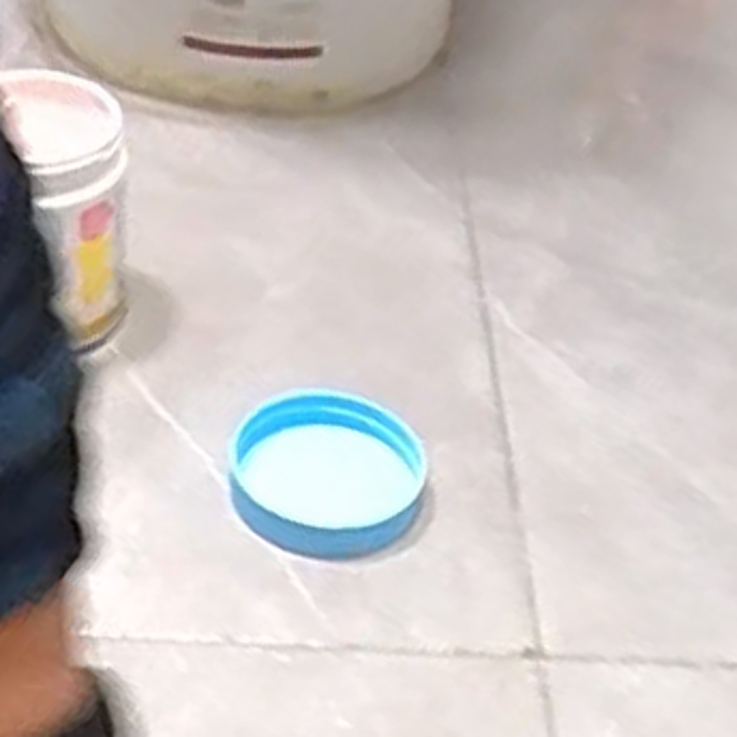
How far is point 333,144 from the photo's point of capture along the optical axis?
926 millimetres

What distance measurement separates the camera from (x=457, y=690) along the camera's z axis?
0.631m

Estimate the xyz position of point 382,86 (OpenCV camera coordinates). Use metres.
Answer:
(0.009, -0.189, 0.969)

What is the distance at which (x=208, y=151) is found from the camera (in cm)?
89.5

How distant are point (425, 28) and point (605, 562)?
42.4cm

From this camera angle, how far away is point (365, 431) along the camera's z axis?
2.408 ft

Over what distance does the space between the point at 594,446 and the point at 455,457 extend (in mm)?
79

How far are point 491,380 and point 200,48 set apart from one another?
0.300 m

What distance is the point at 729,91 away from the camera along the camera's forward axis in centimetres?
105.2

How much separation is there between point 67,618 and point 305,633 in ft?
1.119

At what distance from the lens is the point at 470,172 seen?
935mm

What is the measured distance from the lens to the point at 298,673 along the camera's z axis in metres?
0.627

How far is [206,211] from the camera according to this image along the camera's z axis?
850 mm

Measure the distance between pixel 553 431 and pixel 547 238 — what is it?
0.605ft

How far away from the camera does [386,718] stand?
2.018ft

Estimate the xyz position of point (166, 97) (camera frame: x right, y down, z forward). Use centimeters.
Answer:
(-13.1, -17.5, 92.4)

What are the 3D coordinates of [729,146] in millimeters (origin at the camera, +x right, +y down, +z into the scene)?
(246, -151, 1002)
